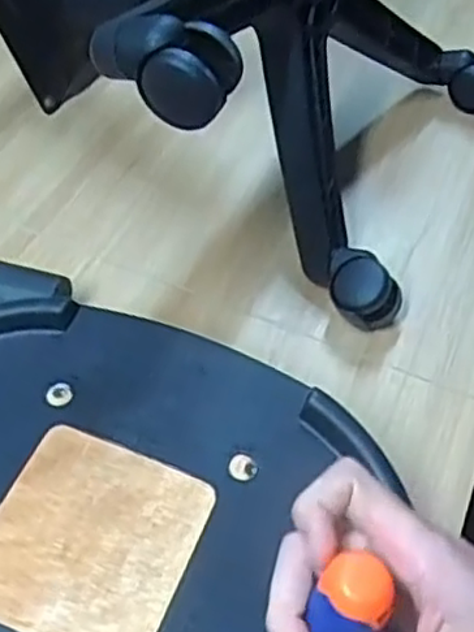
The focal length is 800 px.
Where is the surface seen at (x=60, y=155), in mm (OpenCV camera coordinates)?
(-183, -168, 822)

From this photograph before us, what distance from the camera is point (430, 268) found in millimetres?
740

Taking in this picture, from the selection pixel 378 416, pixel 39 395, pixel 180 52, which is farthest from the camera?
pixel 378 416

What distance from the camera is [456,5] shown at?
102.5 centimetres

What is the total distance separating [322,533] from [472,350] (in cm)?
40.0

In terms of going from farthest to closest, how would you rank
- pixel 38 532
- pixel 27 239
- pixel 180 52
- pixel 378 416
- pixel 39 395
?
pixel 27 239 > pixel 378 416 > pixel 39 395 > pixel 38 532 > pixel 180 52

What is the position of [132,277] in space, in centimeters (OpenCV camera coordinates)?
(-9.5, -3.6, 73.3)

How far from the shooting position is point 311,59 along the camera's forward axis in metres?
0.678

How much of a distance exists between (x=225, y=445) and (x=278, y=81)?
0.317m

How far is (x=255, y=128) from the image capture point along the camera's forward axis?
0.796 meters

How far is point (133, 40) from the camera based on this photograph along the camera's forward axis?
0.451 metres

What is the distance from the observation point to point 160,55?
1.433ft

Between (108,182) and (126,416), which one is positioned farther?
(108,182)

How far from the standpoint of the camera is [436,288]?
28.92 inches

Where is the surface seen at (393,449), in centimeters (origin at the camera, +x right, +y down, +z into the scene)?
(12.5, 10.4, 64.9)

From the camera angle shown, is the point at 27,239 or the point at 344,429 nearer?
the point at 344,429

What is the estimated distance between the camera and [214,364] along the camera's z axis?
1.920ft

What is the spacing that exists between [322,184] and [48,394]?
0.295 m

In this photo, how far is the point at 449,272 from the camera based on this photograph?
29.27 inches

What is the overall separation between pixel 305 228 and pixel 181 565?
0.321m

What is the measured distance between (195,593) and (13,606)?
107mm

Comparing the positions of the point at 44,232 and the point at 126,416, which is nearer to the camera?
the point at 126,416

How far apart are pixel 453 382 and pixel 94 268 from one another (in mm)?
335
